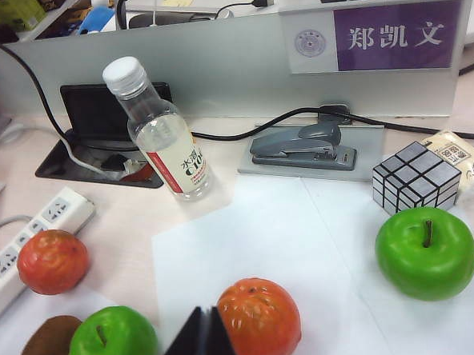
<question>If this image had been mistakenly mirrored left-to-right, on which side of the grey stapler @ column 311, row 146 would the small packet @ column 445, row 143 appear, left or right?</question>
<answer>left</answer>
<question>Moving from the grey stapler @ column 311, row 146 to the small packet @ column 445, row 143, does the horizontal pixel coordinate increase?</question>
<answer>yes</answer>
